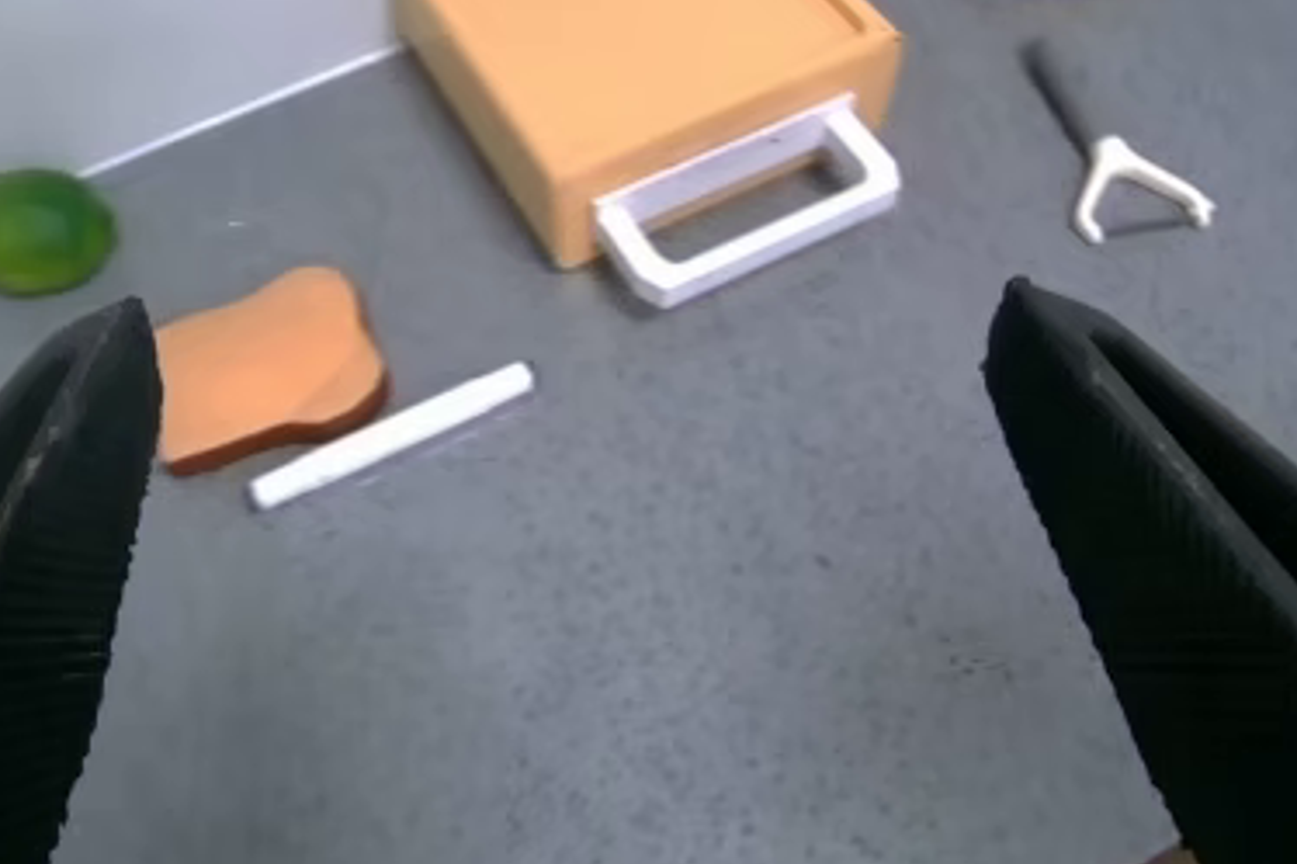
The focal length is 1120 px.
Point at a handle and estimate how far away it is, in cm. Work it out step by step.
Location: (827, 130)
Edges: (616, 261), (880, 145)
Span in pixels = sqrt((880 - 616)^2 + (261 - 145)^2) = 288 px
Actual span ≈ 14.9 cm
Distance from the camera = focal length * actual span / span in pixels = 1120 * 14.9 / 288 = 57.9 cm
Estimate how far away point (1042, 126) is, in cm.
61.5
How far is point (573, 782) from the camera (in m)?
0.45
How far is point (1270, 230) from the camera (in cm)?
56.6
